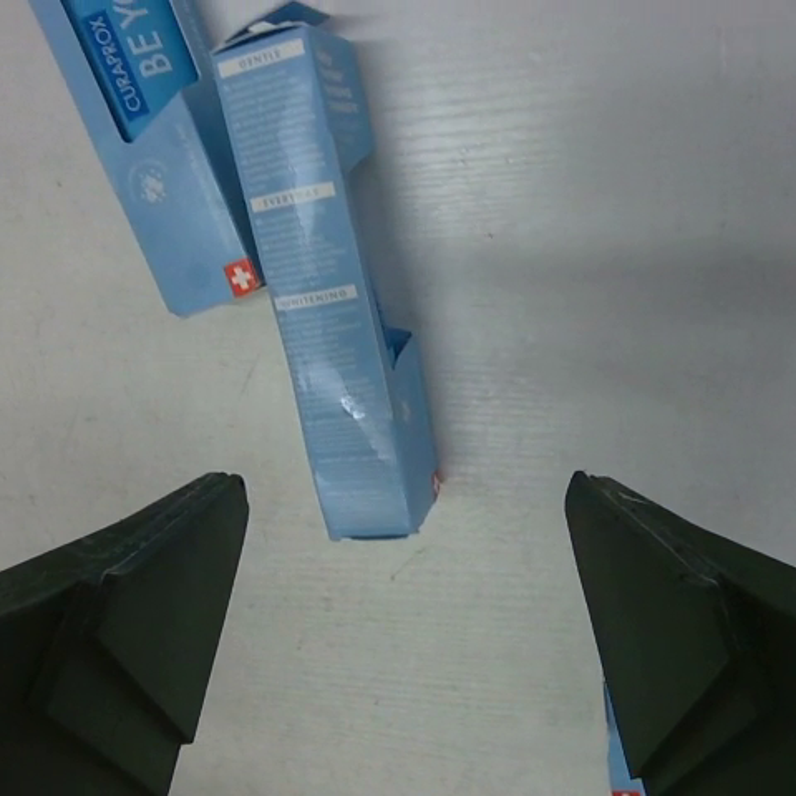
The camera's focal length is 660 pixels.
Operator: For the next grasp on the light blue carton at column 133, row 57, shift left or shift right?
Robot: left
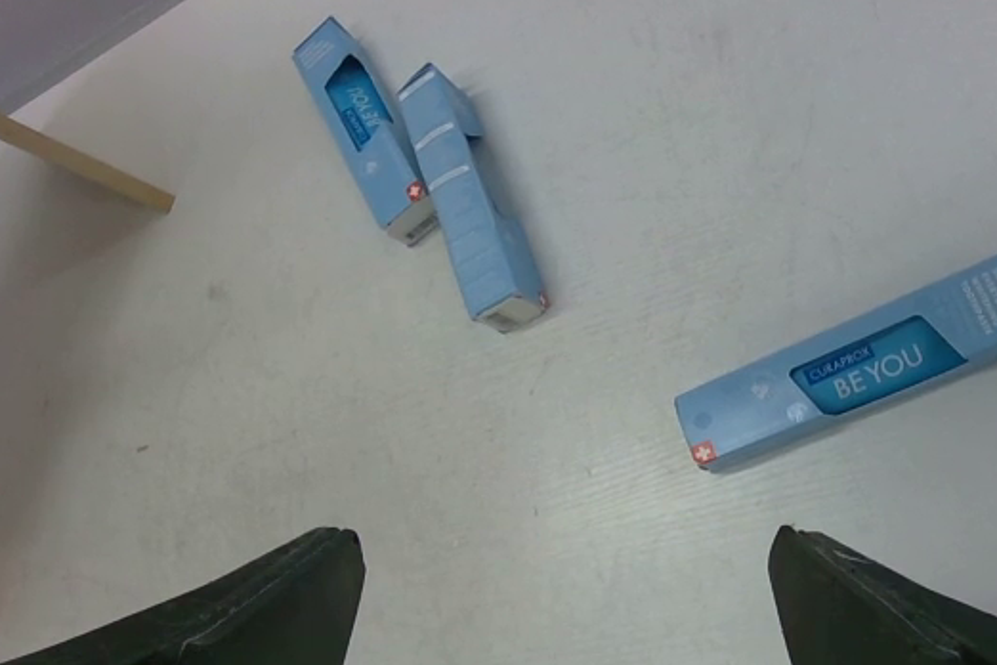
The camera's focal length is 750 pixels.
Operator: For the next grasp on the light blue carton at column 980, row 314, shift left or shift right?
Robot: right
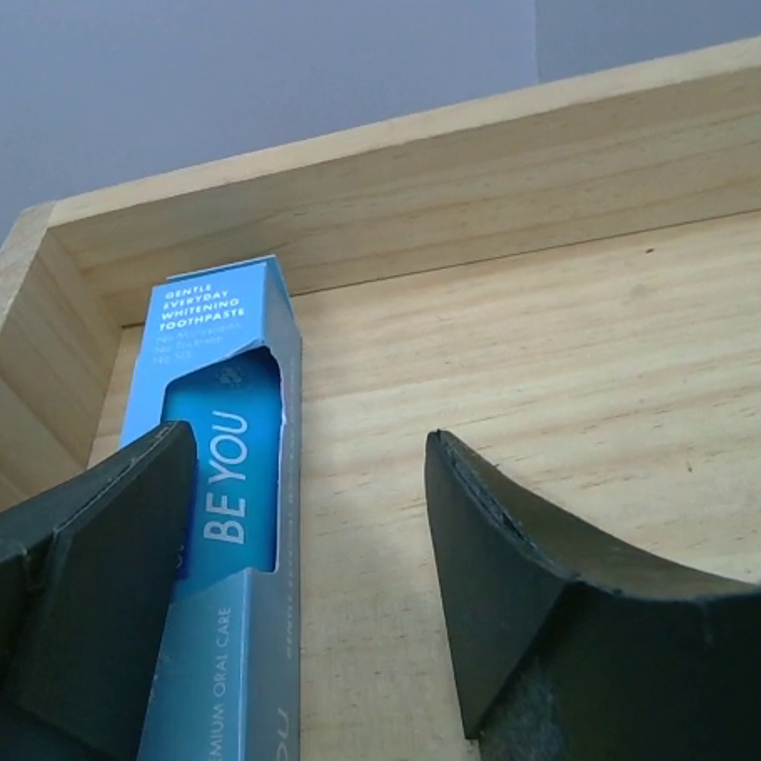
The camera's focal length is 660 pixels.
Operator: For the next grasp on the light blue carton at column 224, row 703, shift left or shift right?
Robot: left
